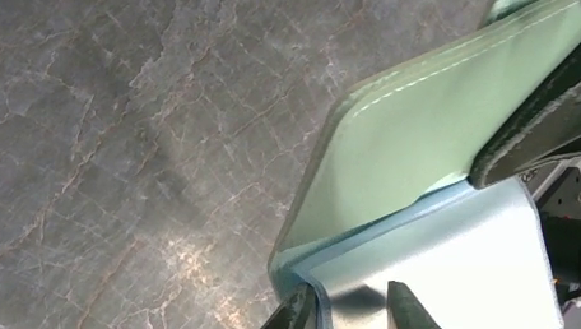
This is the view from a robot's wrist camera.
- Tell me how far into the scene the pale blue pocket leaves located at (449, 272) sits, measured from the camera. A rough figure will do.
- 16 cm.
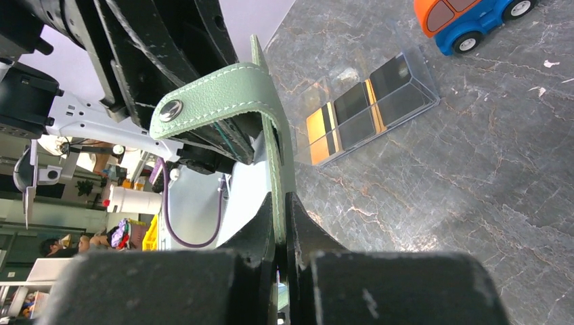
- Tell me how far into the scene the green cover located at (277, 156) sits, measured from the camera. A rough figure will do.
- 10 cm.
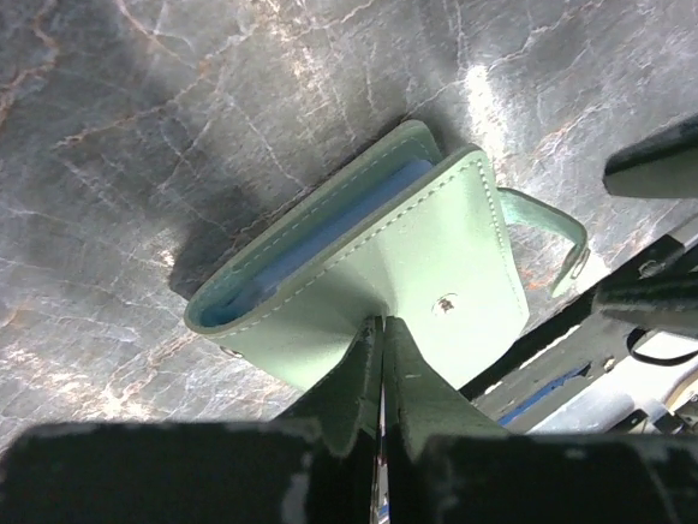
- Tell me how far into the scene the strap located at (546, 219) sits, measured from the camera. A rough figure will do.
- 15 cm.
